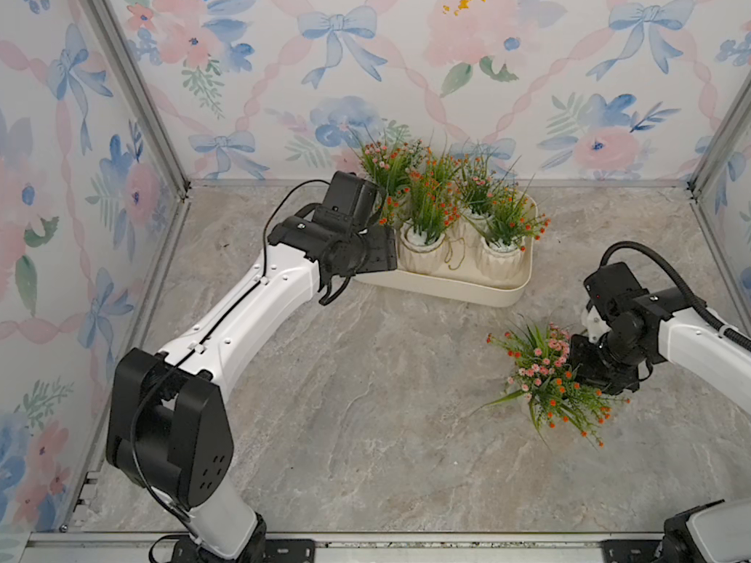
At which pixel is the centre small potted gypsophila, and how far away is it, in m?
(475, 184), 1.039 m
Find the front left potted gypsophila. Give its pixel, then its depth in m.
(511, 215), 0.983 m
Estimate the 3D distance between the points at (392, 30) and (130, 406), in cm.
77.3
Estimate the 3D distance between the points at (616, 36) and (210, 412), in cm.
93.2
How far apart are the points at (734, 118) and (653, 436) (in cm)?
66.4
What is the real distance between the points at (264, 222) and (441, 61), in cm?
49.9
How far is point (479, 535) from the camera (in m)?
0.791
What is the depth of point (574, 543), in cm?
79.0
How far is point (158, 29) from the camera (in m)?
0.981
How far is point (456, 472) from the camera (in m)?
0.848
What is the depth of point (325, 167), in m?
1.240
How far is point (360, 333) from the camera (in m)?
0.999
